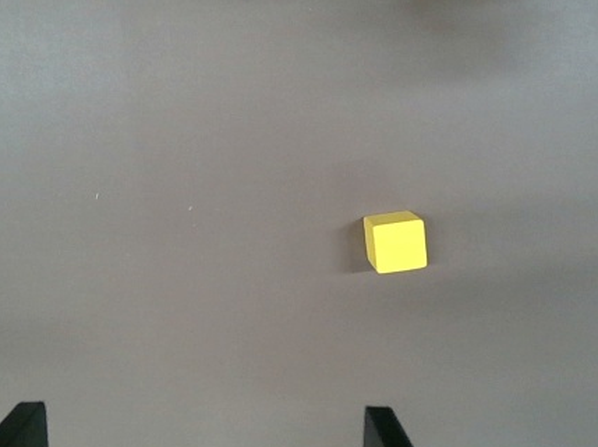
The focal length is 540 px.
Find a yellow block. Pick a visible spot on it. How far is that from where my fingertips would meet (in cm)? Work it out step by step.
Where the fingertips would meet: at (210, 419), depth ≈ 16.4 cm
Yellow block: at (396, 234), depth ≈ 52.5 cm
Ahead = object depth - fingertip depth = 52.5 - 16.4 = 36.1 cm
Right of the fingertips ≈ 15.7 cm
Down from the fingertips ≈ -4.9 cm
Total distance = sqrt(ahead^2 + right^2 + down^2) = sqrt(36.1^2 + 15.7^2 + (-4.9)^2) = 39.7 cm
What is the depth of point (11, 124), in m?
0.555
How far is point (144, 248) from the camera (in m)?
0.580
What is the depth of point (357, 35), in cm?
53.2
